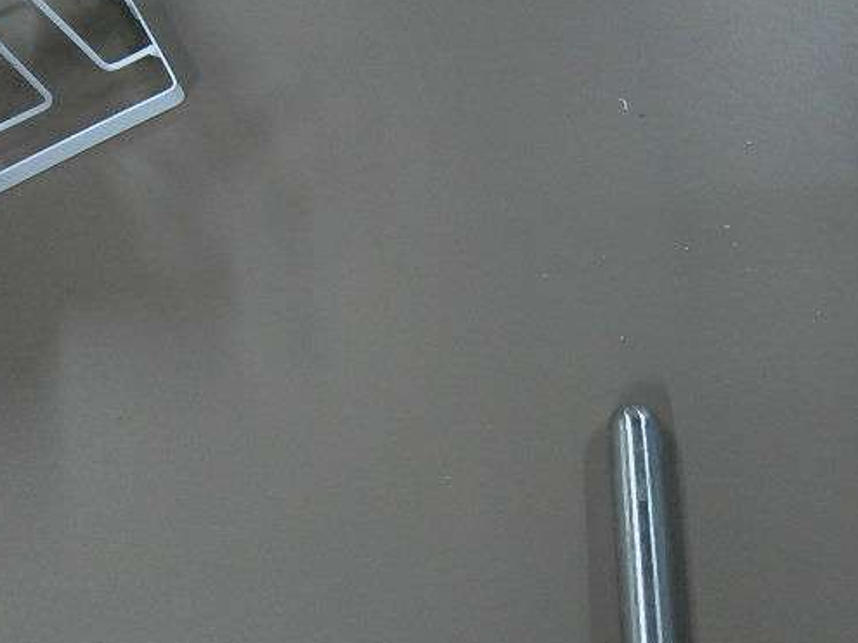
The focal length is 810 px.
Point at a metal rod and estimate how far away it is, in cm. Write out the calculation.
Location: (637, 434)
Edges: (620, 560), (670, 557)
Size in pixels = √((670 − 620)² + (560 − 557)²) = 50 px
True size ≈ 2.2 cm
Distance = focal length × true size / size in pixels = 810 × 2.2 / 50 = 35.6 cm
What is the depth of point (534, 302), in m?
0.40
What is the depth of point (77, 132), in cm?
39.1
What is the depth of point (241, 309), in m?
0.39
